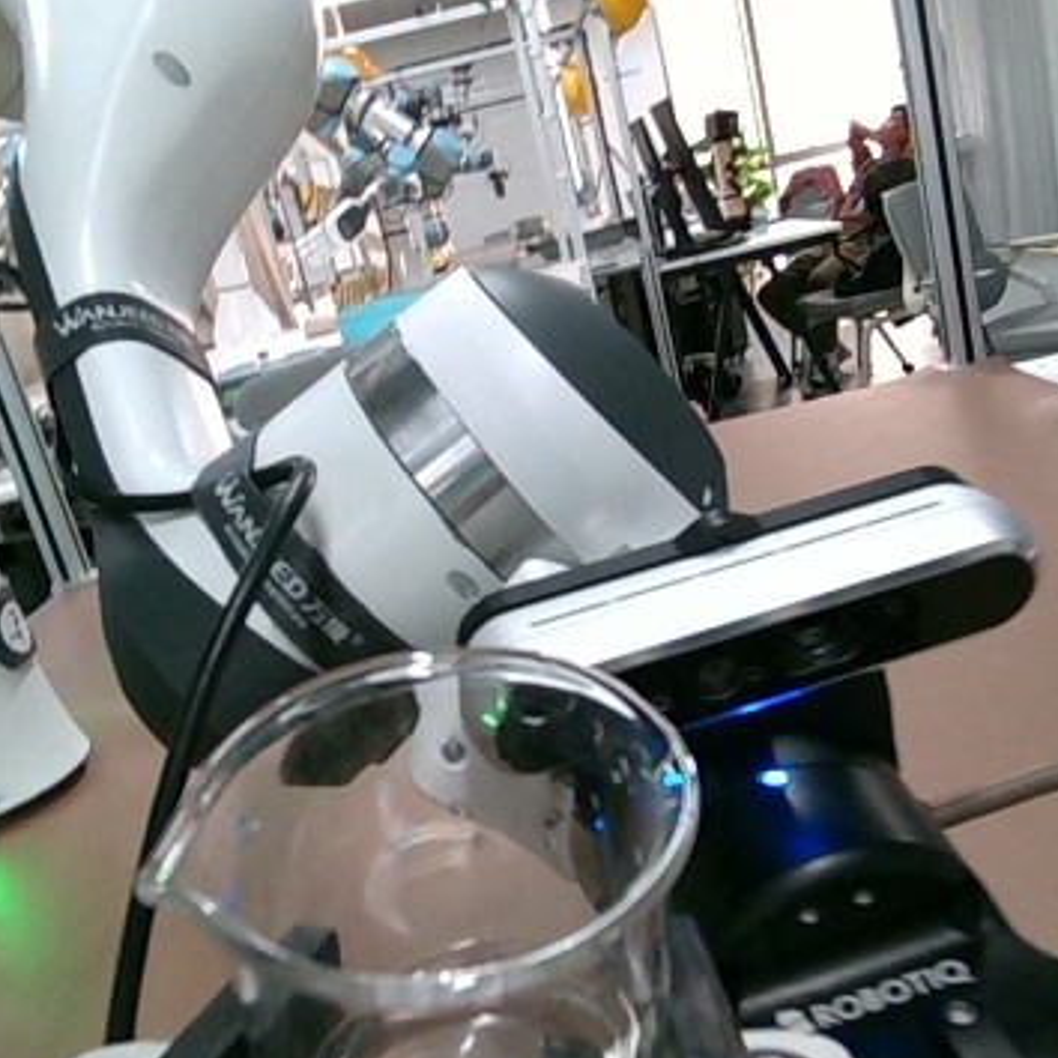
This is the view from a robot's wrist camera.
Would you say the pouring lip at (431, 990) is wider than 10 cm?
No.
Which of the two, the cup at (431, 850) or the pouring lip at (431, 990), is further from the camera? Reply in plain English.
The cup.
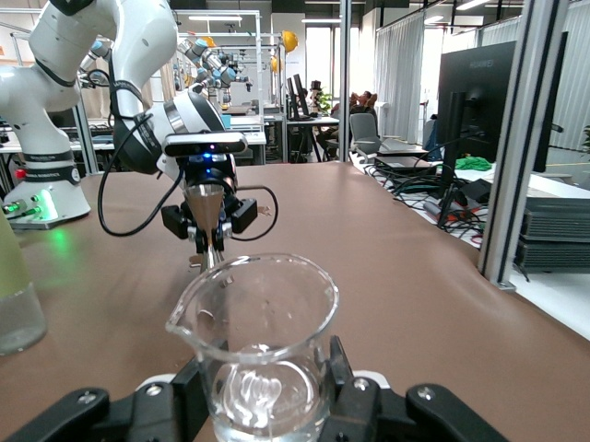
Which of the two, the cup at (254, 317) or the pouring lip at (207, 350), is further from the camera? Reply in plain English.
The cup.
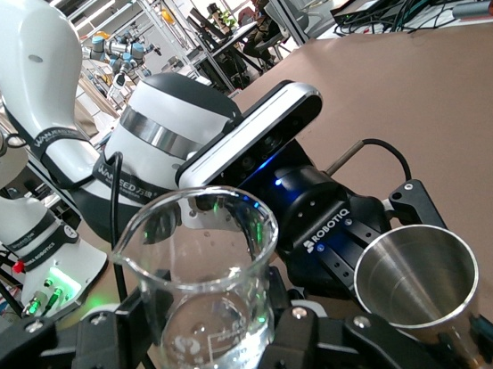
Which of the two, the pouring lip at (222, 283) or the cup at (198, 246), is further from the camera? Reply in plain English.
The cup.
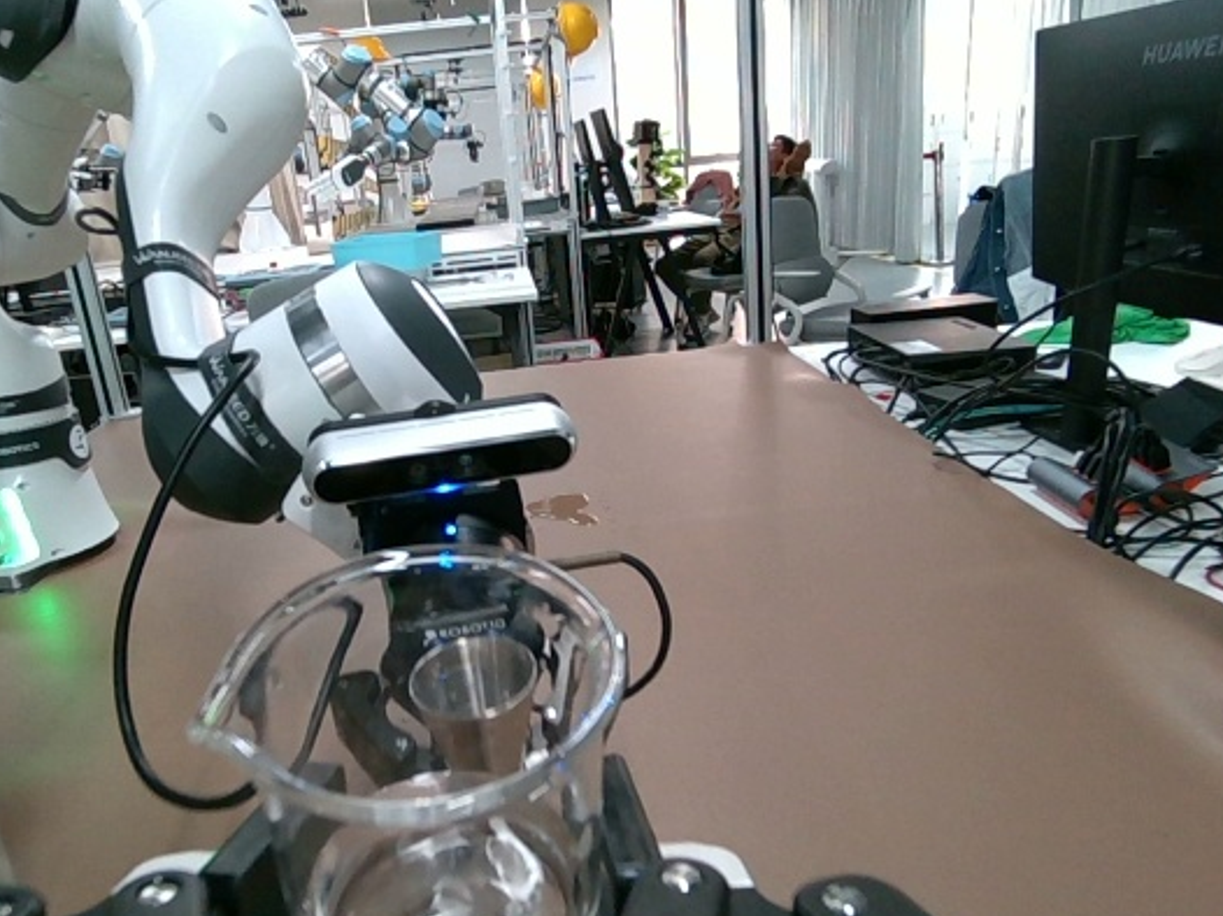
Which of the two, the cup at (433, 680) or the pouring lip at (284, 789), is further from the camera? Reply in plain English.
The cup.
